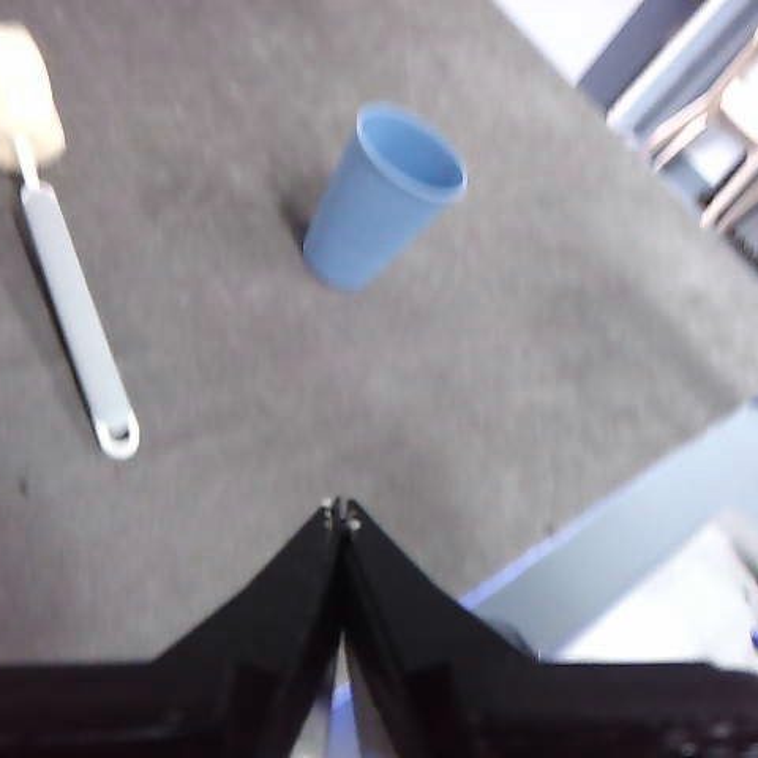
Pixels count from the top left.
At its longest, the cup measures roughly 127 millimetres.
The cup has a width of 69 millimetres.
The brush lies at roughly 394 millimetres from the camera.
